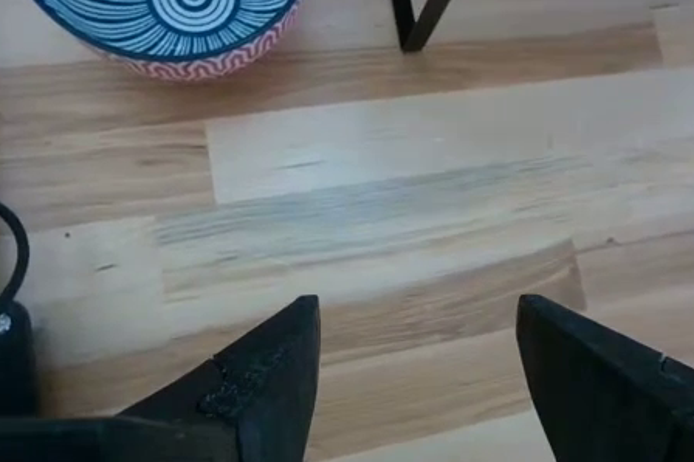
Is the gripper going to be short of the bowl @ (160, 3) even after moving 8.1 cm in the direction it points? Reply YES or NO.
YES
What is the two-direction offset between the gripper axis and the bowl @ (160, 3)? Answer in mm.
left by 119 mm; up by 77 mm
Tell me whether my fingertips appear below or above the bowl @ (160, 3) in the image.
below
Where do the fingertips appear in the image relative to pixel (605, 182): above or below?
below
